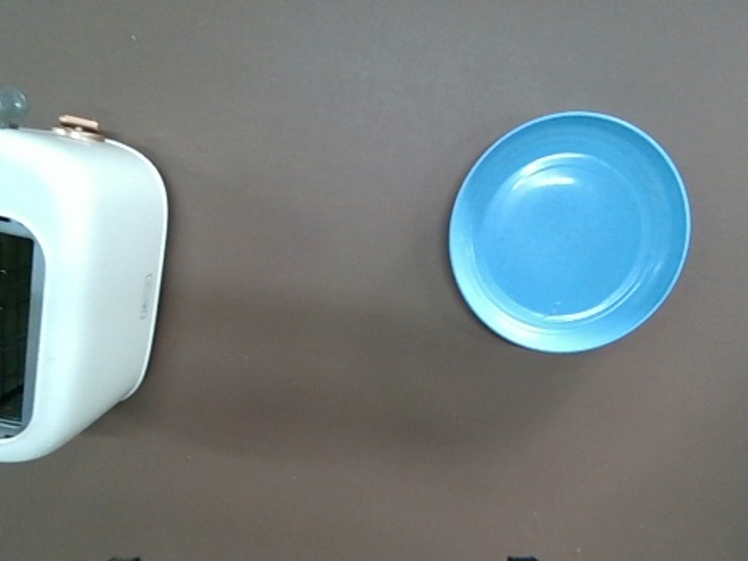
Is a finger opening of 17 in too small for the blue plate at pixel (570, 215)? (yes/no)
No.
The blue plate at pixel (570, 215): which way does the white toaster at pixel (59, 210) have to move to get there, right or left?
Right.
